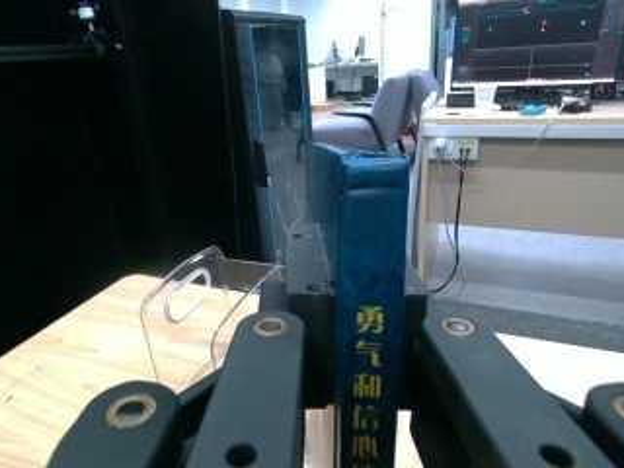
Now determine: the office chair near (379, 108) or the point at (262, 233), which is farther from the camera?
The office chair near (379, 108).
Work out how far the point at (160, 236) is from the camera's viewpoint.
Approx. 1.67 meters.
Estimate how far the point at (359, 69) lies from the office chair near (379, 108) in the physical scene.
Approx. 1.90 meters.
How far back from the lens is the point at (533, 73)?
Approx. 1.72 meters.
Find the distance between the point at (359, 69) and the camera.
Approx. 5.09 meters.
